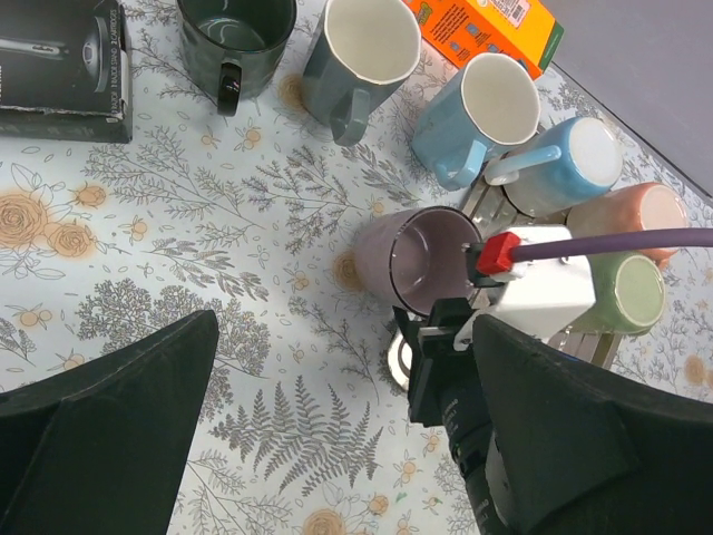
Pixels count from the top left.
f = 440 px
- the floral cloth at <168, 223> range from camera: 37.4 cm
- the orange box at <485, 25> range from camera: 43.1 cm
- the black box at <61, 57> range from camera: 31.3 cm
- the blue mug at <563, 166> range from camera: 42.2 cm
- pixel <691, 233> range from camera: 16.1 cm
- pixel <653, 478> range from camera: 6.2 cm
